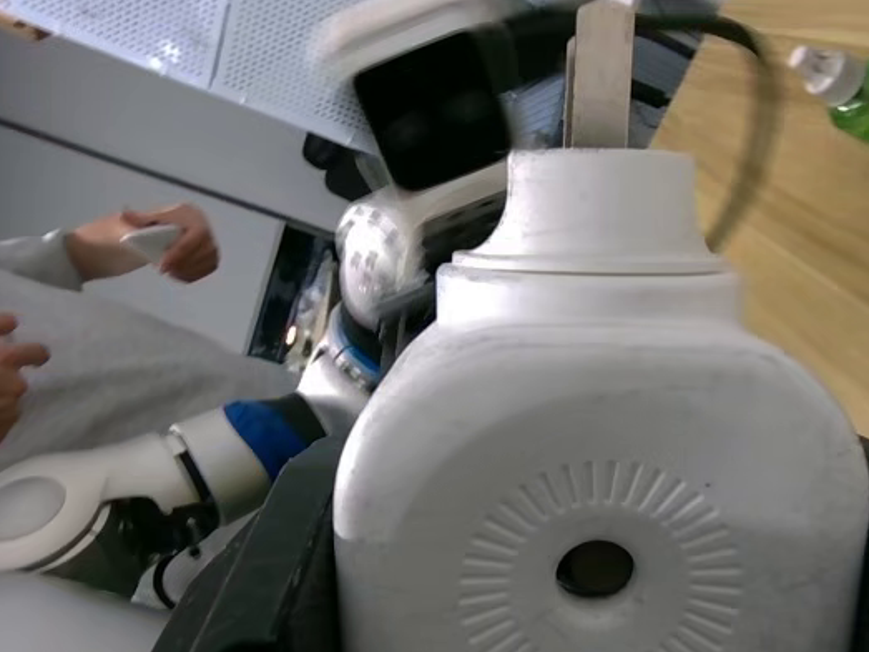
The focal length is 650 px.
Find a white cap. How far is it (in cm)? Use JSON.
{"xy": [834, 74], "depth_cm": 37.4}
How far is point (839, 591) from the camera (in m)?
0.069
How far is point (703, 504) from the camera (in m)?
0.067
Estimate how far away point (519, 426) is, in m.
0.065
